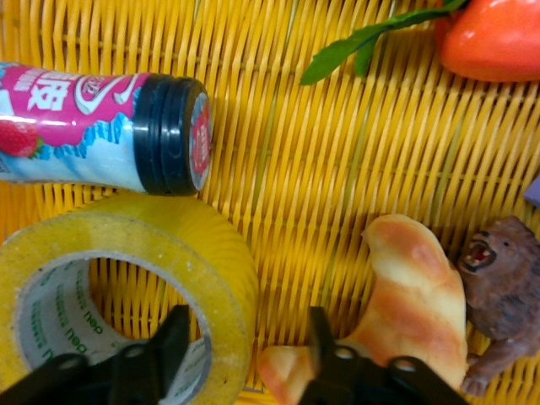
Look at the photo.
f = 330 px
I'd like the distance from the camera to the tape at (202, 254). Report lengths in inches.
4.8 in.
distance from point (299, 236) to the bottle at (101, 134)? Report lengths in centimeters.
Estimated: 10.0 cm.
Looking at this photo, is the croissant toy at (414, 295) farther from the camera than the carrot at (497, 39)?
yep
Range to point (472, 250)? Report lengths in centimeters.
14.2 cm.
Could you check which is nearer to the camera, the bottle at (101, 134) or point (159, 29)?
The nearer one is the bottle at (101, 134).
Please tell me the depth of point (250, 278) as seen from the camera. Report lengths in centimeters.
Roughly 15.3 cm.
